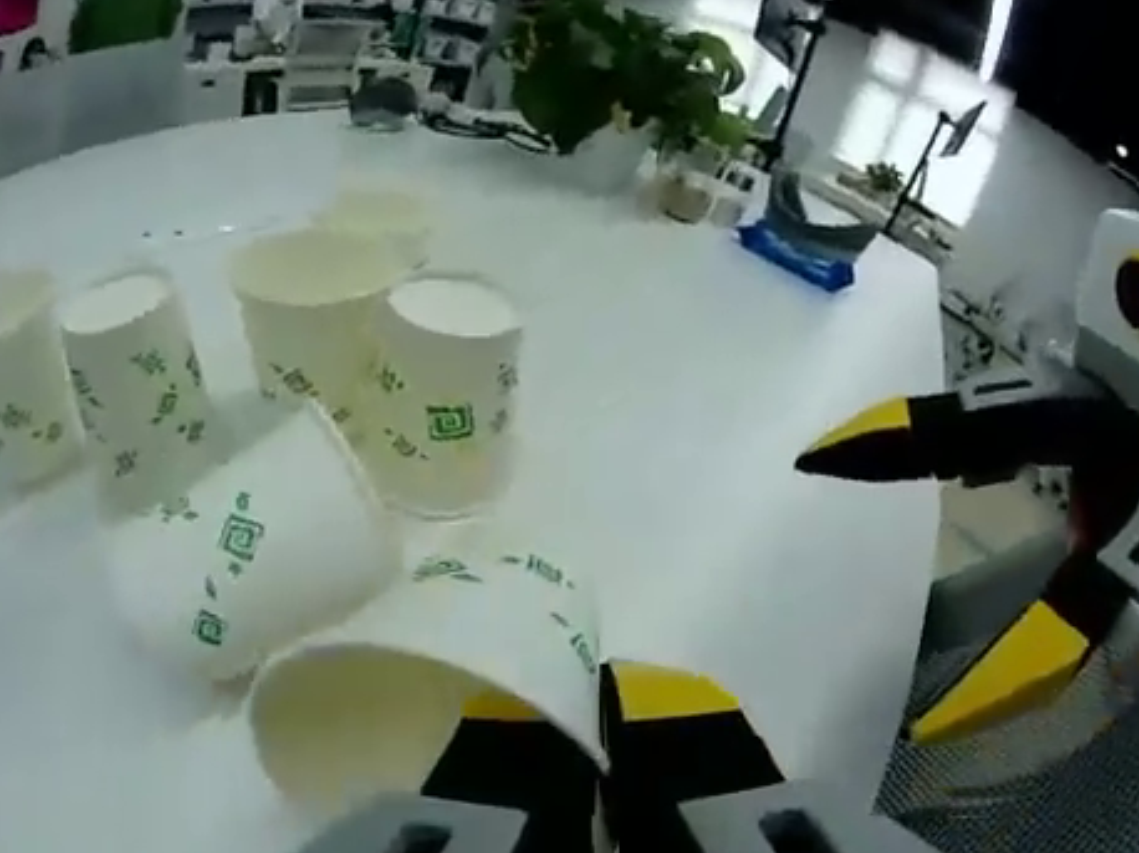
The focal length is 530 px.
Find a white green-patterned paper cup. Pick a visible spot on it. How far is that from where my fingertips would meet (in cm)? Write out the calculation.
Where the fingertips would meet: at (581, 619), depth: about 12.4 cm
White green-patterned paper cup: at (443, 374), depth: about 17.8 cm
Forward = object depth - fingertip depth = 17.8 - 12.4 = 5.4 cm
Right of the fingertips: about -4.9 cm
Down from the fingertips: about -6.5 cm
Total distance = sqrt(forward^2 + right^2 + down^2) = sqrt(5.4^2 + (-4.9)^2 + (-6.5)^2) = 9.8 cm
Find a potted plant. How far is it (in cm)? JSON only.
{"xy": [610, 83], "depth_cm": 60.0}
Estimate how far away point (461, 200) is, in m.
0.55
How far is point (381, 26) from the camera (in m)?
3.33
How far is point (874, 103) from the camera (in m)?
4.21
